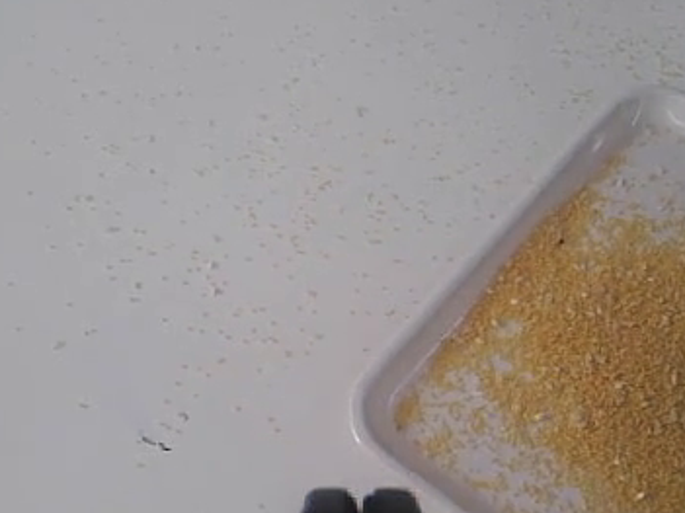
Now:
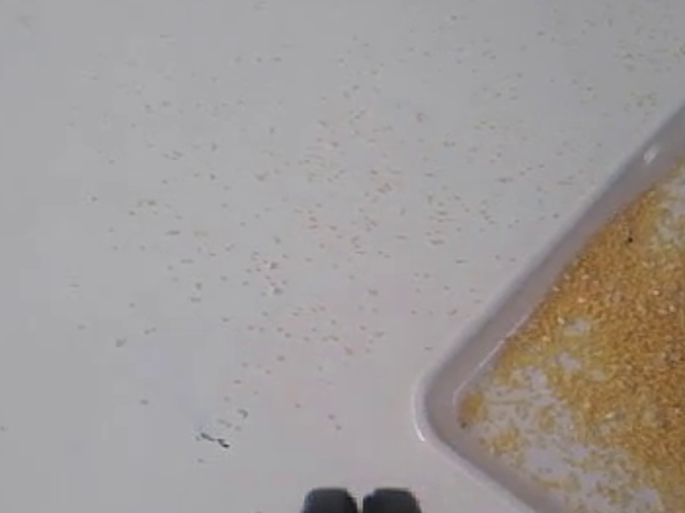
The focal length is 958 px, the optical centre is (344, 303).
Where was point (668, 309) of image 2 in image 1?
[595, 311]
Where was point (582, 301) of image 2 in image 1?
[515, 303]
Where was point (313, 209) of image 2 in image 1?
[254, 206]
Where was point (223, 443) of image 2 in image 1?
[164, 447]
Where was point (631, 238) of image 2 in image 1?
[562, 240]
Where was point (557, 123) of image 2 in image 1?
[494, 120]
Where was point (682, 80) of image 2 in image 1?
[615, 78]
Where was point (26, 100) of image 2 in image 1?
out of view
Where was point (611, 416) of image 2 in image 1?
[539, 417]
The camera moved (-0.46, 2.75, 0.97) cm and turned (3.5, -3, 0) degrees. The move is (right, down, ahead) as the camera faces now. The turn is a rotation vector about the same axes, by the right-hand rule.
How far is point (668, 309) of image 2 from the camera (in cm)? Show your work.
Same point in image 1: (595, 311)
Lens distortion: small
With the camera's turn undone = (595, 311) rotated by (-3.5, 3, 0) degrees = (650, 370)
Parallax in y = 370 - 309 = 61 px
Pixels from centre = 370 - 303 = 67 px
Depth = (focal length * move down - pixels from centre * move ahead) / parallax = (958 * 2.75 - 67 * 0.97) / 61 = (2634.5 - 64.99) / 61 = 2569.51 / 61 = 42.1 cm
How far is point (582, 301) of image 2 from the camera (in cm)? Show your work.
Same point in image 1: (515, 303)
Lens distortion: small
With the camera's turn undone = (515, 303) rotated by (-3.5, 3, 0) degrees = (568, 362)
Parallax in y = 362 - 301 = 61 px
Pixels from centre = 362 - 303 = 59 px
Depth = (focal length * move down - pixels from centre * move ahead) / parallax = (958 * 2.75 - 59 * 0.97) / 61 = (2634.5 - 57.23) / 61 = 2577.27 / 61 = 42.3 cm
